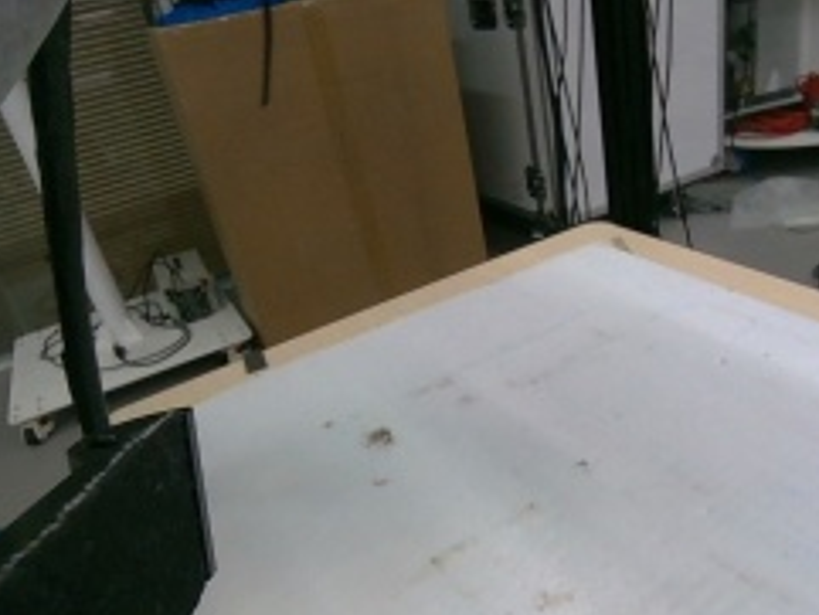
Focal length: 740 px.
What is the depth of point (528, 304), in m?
0.699
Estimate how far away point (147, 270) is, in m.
2.738
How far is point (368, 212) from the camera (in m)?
2.247
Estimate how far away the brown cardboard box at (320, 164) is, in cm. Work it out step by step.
Real span ≈ 80.7 cm
Endpoints: (202, 189), (465, 135)
Apparent span = √((465 − 202)² + (189 − 135)²) = 268 px
Depth = focal length × real span ÷ apparent span = 740 × 80.7 ÷ 268 = 222.8 cm
